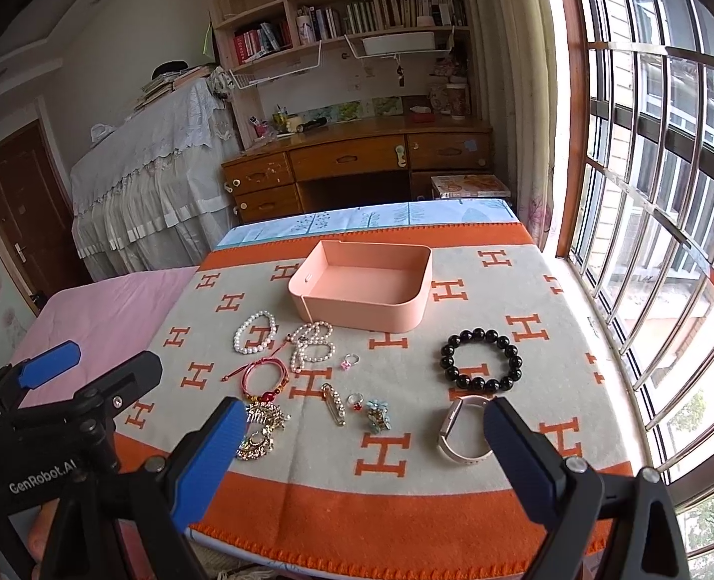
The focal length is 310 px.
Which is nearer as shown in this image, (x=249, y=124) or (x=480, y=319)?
(x=480, y=319)

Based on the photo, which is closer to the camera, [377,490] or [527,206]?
[377,490]

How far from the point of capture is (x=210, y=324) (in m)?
0.446

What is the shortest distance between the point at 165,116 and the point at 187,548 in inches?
71.14

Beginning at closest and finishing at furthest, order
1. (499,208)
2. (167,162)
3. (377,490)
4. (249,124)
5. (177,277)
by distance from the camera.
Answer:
(377,490)
(499,208)
(177,277)
(167,162)
(249,124)

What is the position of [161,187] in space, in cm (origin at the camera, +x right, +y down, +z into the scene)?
(-98.8, -53.7, 125.1)

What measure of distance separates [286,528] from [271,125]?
1793mm

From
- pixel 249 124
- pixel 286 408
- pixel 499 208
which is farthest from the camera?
pixel 249 124

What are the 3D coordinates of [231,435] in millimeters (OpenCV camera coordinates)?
(-46, 51, 94)

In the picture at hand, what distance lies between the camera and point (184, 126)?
1.180m

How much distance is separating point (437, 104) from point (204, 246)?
1.388 meters

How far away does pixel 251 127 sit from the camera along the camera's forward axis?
4.663 feet

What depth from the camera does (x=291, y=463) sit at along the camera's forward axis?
25.6 centimetres

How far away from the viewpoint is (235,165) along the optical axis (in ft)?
4.062

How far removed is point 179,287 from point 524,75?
113.4 centimetres

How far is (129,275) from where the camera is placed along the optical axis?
99.2cm

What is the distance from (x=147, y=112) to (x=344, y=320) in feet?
5.911

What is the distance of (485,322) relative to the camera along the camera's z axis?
0.349m

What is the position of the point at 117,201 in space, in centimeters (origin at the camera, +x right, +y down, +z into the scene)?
(-142.9, -56.1, 134.9)

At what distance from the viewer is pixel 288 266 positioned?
1.741ft

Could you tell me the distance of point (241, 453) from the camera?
0.870ft

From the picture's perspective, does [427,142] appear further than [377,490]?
Yes

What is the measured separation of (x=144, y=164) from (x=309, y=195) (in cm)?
97.0
